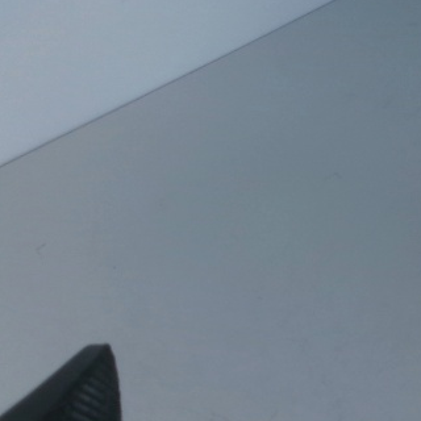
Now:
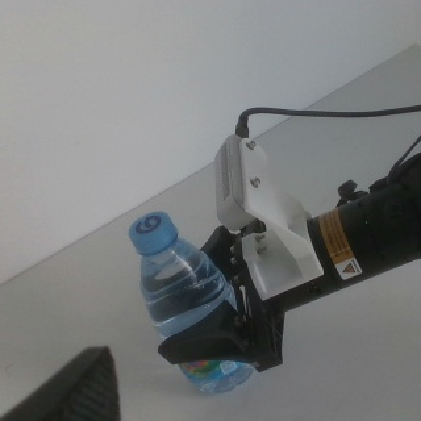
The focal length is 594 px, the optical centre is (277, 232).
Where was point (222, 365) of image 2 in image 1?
moved
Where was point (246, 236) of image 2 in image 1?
moved
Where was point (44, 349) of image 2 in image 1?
[87, 235]
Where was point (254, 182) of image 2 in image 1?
moved
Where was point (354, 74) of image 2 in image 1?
out of view
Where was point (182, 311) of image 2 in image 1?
moved
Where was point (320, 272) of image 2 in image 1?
moved
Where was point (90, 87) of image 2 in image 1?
out of view
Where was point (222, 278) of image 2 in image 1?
moved
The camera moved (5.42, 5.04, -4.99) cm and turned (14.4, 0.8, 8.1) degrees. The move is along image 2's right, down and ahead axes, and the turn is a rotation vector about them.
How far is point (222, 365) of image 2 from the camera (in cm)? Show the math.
Match in image 1: it moved, so can't triangulate
Depth by eye ≈ 44.7 cm
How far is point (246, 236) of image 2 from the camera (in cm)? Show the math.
Match in image 1: it moved, so can't triangulate
Depth by eye ≈ 40.6 cm
